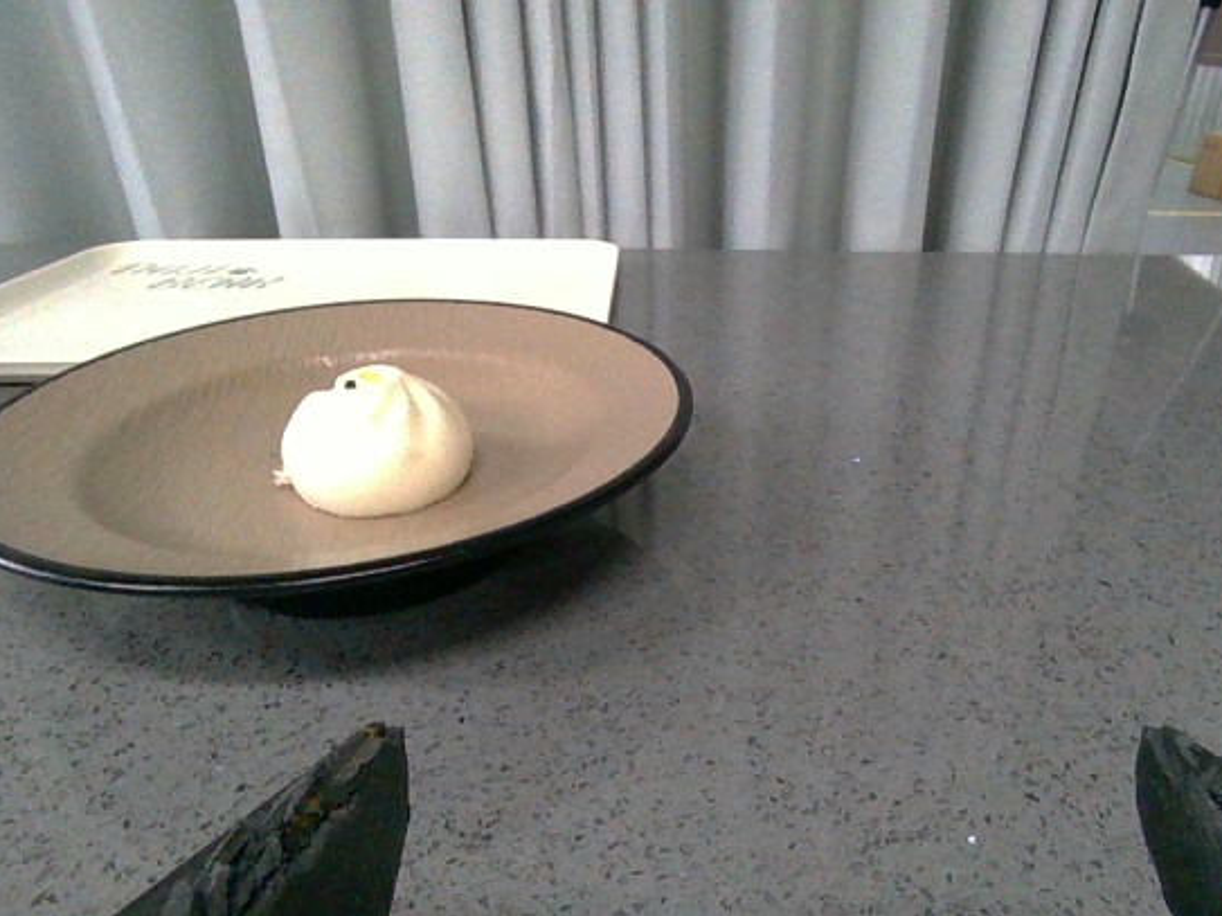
If the white pleated bun were pushed sideways toward the image's middle, would it go left or right?
right

If this photo were flipped top-to-bottom, on which side would the white pleated bun appear, right or left?
left

